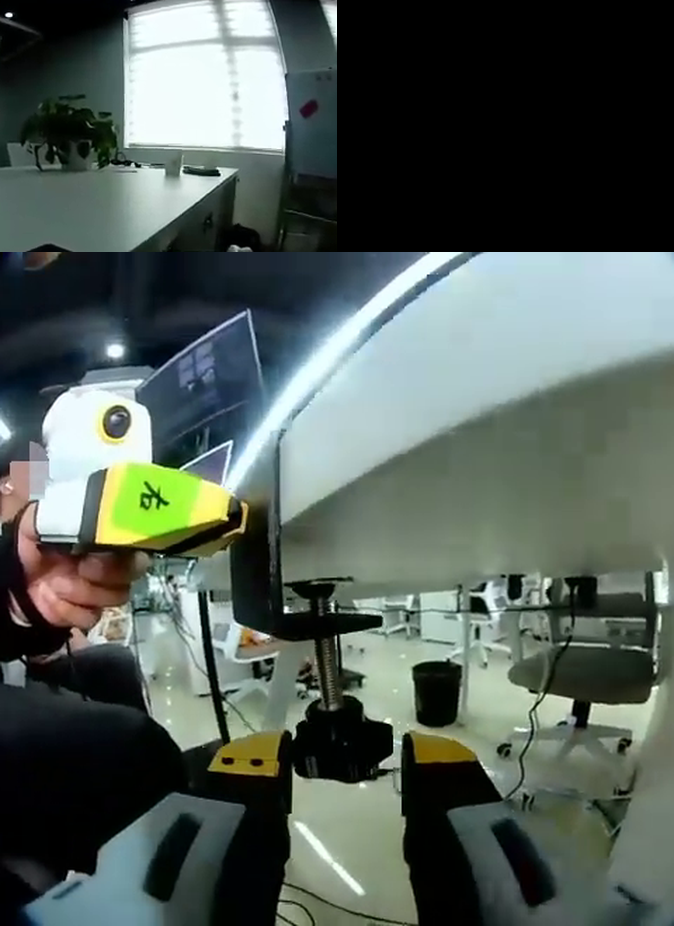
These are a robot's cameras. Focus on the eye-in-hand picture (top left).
(1) Give me the range from the camera to the potted plant near (x=69, y=136). Measure in m. Just the number.
Solution: 0.89
(2) Estimate how far from the lens pixel (x=191, y=126) is. Measure in m. Just the number.
Solution: 2.55
(3) At what distance from the camera does pixel (x=182, y=138) appear, in m? Just the number.
Solution: 2.57
(4) How far into the scene is pixel (x=141, y=47), counting from the camera, in m? Just the number.
Solution: 2.91
